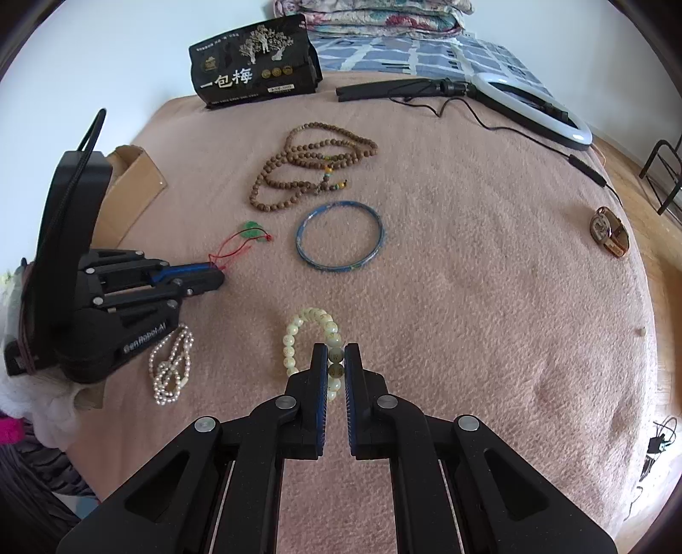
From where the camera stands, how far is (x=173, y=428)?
148mm

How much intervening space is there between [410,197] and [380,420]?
190 millimetres

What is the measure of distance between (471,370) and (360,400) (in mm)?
103

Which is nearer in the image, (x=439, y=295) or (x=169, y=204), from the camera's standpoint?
(x=439, y=295)

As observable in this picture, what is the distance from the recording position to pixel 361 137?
0.859ft

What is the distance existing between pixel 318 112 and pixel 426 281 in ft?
0.95

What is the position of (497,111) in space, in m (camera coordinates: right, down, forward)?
(0.251, -0.267, 0.283)

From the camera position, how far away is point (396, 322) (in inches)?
6.58

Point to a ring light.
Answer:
[533,106]

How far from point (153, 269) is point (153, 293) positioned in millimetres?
40

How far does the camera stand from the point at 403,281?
0.589ft

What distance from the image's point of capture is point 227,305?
0.621 feet

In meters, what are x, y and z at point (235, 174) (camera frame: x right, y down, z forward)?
(-0.113, -0.123, 0.265)

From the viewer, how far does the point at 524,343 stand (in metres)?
0.15

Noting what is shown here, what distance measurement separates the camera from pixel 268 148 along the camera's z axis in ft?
0.93

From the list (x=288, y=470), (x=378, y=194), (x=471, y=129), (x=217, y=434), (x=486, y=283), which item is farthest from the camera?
(x=471, y=129)

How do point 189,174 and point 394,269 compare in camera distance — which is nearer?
point 394,269

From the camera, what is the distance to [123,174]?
21.6 cm

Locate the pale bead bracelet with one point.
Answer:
(299,337)
